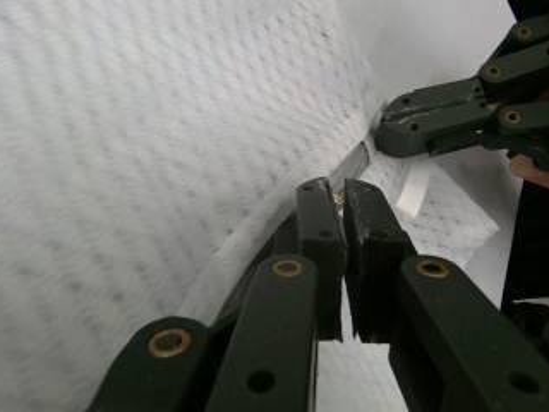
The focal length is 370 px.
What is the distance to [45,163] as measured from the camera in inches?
3.28

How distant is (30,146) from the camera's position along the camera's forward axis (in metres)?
0.08

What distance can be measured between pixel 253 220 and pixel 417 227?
8.7 cm

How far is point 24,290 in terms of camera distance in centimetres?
7.7

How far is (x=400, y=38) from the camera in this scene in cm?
18.7

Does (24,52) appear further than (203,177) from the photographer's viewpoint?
No

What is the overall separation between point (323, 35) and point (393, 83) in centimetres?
4.8

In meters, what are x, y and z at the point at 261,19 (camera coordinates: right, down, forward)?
(-0.004, -0.064, 0.129)

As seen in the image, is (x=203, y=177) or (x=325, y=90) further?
(x=325, y=90)

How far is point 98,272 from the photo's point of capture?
0.09 meters

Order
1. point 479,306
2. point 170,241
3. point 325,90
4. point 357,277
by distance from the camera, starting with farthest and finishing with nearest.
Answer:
point 325,90, point 170,241, point 357,277, point 479,306

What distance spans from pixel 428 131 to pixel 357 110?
1.18 inches

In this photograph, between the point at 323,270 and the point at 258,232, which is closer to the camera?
the point at 323,270

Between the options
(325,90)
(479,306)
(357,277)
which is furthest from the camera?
(325,90)

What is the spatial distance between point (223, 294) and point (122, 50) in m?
0.07

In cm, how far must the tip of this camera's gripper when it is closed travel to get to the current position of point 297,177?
2.1

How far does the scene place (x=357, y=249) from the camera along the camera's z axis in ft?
0.25

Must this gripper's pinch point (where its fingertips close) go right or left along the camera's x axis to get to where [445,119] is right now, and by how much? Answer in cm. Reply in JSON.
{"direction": "right", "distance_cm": 4.7}

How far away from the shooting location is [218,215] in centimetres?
10.7

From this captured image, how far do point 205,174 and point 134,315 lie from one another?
41 mm

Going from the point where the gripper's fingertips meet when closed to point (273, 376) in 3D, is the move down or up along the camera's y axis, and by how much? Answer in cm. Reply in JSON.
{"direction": "down", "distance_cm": 2.0}

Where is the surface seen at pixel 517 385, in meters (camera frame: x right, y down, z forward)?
(0.030, 0.023, 0.044)

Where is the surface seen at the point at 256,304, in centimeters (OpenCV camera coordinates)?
(-0.3, 1.6, 6.1)

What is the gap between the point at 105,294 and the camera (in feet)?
0.28

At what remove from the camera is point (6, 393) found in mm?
72

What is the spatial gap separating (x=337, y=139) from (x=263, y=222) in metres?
0.05

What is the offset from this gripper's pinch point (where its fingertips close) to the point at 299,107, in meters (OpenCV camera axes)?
(-0.008, -0.037, 0.023)
